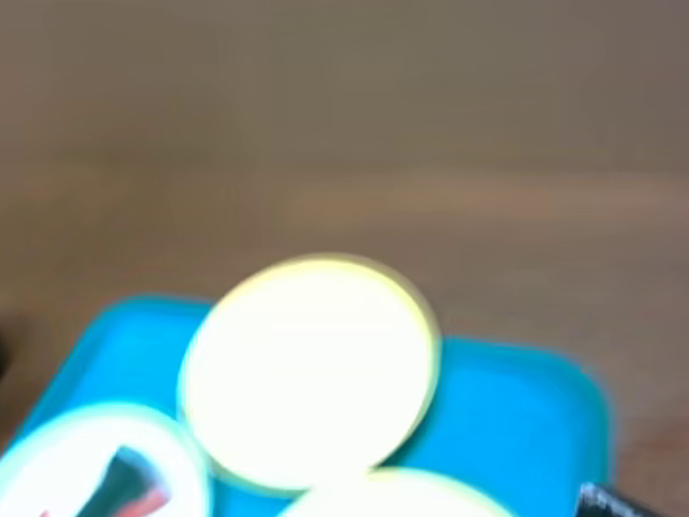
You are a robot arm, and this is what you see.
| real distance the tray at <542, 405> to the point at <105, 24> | 550mm |
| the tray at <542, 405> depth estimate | 441mm |
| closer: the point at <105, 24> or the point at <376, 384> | the point at <376, 384> |
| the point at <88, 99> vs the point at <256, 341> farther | the point at <88, 99> |
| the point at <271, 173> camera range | 693mm |
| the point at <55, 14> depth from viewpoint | 643mm |
